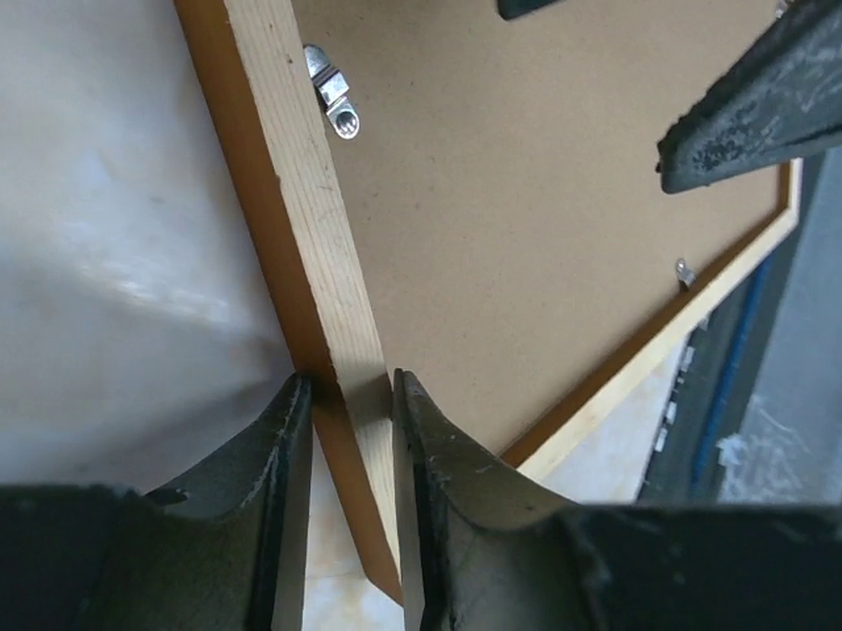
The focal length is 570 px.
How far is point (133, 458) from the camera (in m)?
0.13
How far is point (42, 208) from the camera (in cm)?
10.9
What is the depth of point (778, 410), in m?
0.43
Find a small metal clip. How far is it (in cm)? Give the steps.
Position in the image: (326, 78)
Endpoints: (316, 46), (350, 138)
Size in the image = sqrt((350 - 316)^2 + (138 - 46)^2) = 98 px
True size: about 2.3 cm
Depth = focal length * true size / size in the image = 570 * 2.3 / 98 = 13.4 cm
